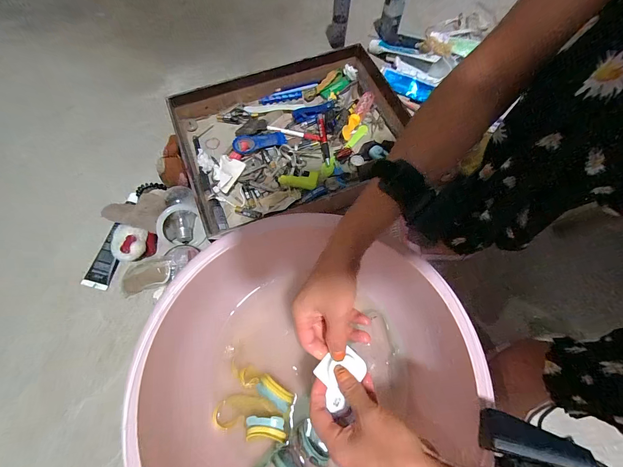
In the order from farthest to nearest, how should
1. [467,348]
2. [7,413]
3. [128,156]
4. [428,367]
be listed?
[128,156], [7,413], [428,367], [467,348]

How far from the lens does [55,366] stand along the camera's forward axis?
0.428 meters

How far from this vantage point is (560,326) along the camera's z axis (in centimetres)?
45.5

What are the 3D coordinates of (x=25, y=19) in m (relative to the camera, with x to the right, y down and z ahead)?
(-0.779, -0.583, 0.769)

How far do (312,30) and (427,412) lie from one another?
0.933 m

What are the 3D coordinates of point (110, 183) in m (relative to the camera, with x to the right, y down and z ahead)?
(-0.395, -0.098, 0.556)

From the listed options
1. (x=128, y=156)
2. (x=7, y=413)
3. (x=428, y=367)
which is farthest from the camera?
(x=128, y=156)

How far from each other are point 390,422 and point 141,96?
0.775m

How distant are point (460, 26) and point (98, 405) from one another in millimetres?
1085

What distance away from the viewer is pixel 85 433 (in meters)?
0.399

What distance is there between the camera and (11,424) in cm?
39.6

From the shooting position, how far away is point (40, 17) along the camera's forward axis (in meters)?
0.771

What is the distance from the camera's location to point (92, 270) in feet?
1.553

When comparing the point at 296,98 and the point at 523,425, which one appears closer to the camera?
the point at 523,425

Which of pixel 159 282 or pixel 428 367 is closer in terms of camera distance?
pixel 428 367

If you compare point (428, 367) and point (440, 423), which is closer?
point (440, 423)

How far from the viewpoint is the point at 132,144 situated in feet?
1.966

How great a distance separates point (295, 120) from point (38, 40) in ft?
2.437

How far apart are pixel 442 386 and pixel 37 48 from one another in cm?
114.6

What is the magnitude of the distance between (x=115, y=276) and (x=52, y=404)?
0.633ft

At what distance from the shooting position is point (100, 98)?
0.624m

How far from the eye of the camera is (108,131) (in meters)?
0.600

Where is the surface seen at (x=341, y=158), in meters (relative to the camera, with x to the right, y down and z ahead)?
(0.060, -0.149, 0.562)
